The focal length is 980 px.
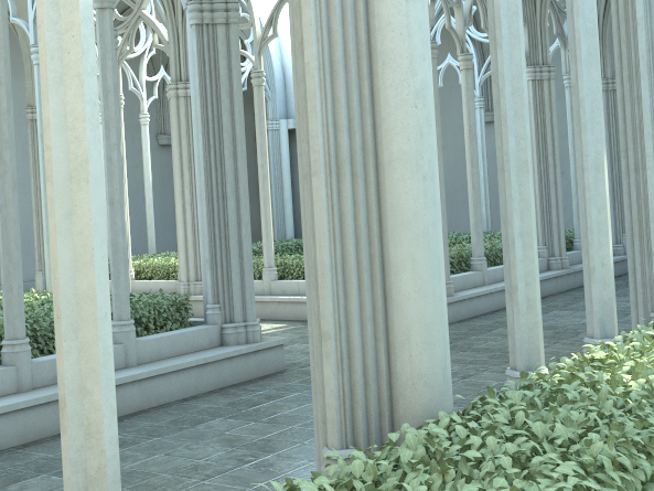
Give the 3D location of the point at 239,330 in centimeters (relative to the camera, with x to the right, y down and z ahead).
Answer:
(-94, 91, 1051)

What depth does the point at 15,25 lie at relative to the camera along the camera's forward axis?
18.7m

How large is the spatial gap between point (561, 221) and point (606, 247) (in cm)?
1173

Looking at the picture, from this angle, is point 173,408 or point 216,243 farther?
point 216,243

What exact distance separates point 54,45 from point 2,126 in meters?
5.70

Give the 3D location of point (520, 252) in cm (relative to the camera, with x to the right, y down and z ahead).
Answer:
(108, 3, 565)

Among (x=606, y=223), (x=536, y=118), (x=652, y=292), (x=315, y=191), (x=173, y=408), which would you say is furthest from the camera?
(x=536, y=118)

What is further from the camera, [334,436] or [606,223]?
[606,223]

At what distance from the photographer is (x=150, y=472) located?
22.5 feet

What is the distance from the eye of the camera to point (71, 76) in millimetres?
2859

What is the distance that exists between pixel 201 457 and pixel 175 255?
13892mm

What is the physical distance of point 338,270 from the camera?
4057 mm

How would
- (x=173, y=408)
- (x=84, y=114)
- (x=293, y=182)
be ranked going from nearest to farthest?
(x=84, y=114) → (x=173, y=408) → (x=293, y=182)

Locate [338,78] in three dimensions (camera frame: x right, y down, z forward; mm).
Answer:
(45, -689, 4035)

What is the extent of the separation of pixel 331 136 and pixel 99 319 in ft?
4.91

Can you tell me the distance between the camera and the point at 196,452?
24.2 ft

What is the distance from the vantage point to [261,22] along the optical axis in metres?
25.1

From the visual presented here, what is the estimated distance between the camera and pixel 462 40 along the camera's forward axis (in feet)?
51.9

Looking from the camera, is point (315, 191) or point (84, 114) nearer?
point (84, 114)

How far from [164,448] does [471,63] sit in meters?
9.98

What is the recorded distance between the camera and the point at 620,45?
26.9 feet

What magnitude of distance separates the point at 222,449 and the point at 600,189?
131 inches

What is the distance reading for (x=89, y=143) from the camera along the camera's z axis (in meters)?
2.87
